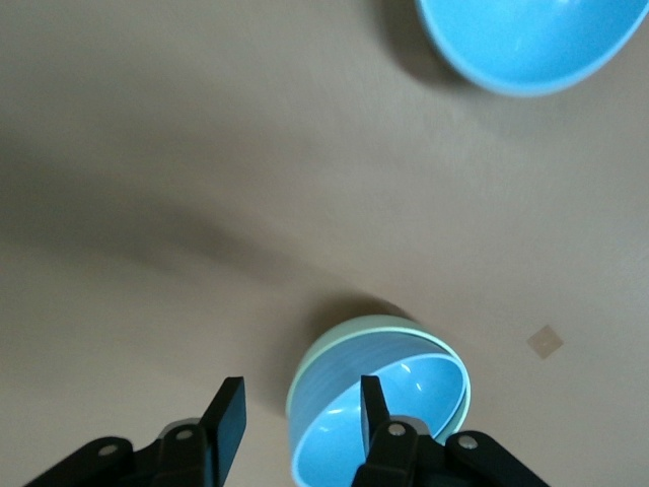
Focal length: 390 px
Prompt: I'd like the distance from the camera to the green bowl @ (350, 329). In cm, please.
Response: 26.7 centimeters

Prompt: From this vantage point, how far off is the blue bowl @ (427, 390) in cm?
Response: 29.0 centimeters

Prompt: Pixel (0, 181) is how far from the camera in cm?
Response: 25.9 centimeters

